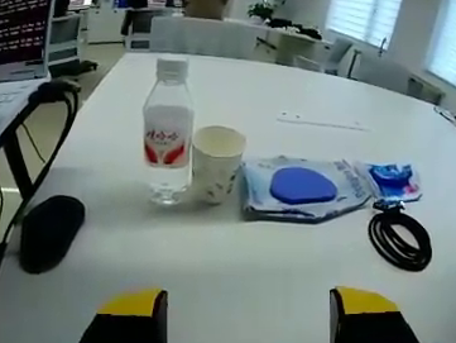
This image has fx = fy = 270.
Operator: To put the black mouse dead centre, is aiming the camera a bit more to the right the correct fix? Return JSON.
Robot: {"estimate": "no"}
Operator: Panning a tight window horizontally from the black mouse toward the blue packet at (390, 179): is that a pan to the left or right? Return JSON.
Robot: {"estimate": "right"}
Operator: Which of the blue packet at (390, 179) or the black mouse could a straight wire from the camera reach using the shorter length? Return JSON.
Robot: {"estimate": "the black mouse"}
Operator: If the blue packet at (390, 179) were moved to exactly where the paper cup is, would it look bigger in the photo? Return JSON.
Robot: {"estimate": "yes"}
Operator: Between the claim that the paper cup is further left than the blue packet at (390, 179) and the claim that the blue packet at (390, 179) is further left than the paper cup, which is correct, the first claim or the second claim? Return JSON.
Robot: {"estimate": "the first claim"}
